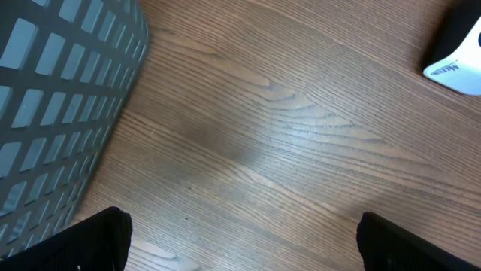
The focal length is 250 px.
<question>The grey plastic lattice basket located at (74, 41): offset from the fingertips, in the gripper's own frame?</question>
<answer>11.5 centimeters left, 5.7 centimeters up and 10.6 centimeters forward</answer>
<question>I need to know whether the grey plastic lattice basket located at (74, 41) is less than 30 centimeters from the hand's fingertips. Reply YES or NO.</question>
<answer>YES</answer>
